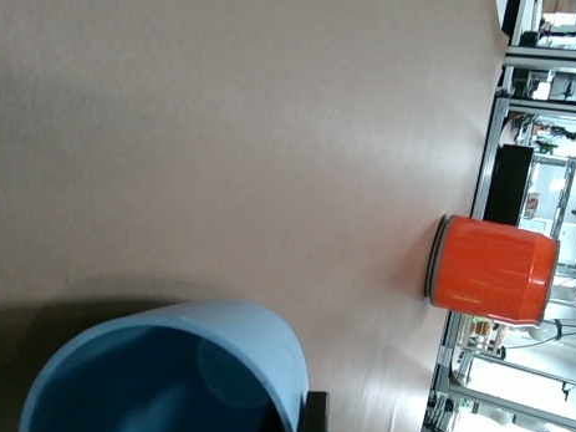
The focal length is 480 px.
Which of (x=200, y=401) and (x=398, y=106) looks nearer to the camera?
(x=200, y=401)

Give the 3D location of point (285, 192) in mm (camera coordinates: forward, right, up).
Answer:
(292, -1, 14)

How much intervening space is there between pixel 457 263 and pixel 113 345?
2.430ft

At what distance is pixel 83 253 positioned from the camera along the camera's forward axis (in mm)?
166

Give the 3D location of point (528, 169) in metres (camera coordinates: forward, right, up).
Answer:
(1.717, 0.883, 0.171)

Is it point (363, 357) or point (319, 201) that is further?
point (363, 357)

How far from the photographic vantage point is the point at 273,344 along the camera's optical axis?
0.537ft

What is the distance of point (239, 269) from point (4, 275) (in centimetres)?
12.9

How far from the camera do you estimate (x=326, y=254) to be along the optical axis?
37.3 cm

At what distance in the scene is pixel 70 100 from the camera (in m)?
0.15

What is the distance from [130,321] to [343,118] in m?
0.25

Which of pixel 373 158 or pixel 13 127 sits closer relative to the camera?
pixel 13 127

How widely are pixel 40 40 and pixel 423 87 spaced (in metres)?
0.48

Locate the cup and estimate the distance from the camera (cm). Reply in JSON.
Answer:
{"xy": [151, 411], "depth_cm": 19.3}

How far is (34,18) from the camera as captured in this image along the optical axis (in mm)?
139

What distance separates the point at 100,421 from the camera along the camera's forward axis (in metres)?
0.17

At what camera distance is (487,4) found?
85.9 cm

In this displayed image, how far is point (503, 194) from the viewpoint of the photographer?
1818mm
